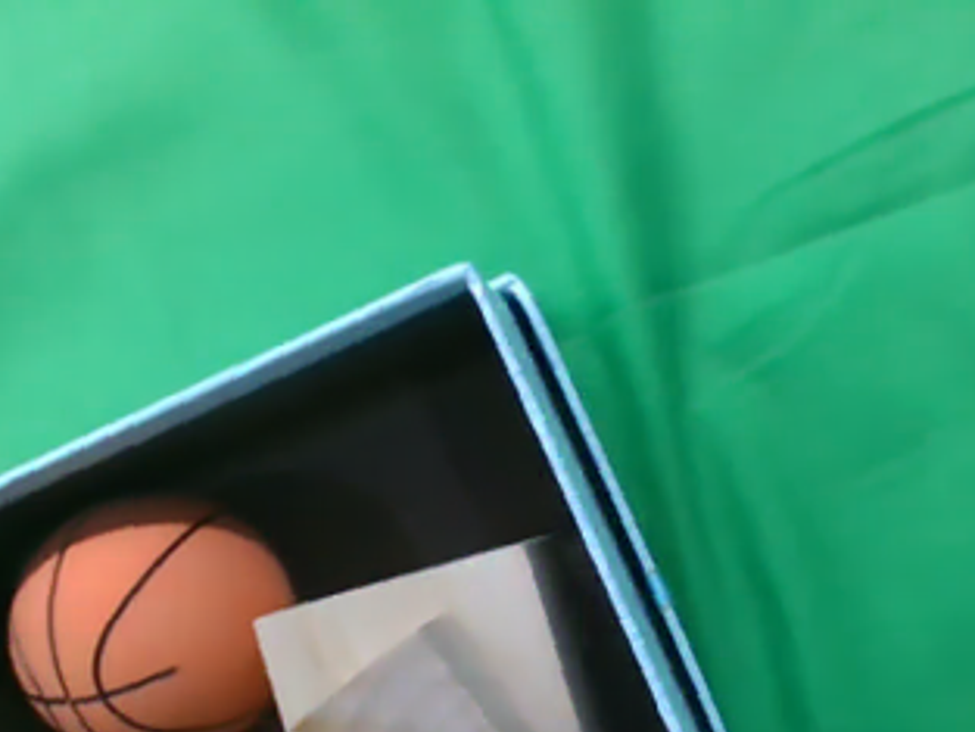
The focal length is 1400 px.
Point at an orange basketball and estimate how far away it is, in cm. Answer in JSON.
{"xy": [157, 577], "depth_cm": 29.0}
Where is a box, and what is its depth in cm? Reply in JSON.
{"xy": [390, 437], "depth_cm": 34.3}
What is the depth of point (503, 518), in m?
0.34
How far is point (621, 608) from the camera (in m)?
0.27
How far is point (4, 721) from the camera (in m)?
0.32
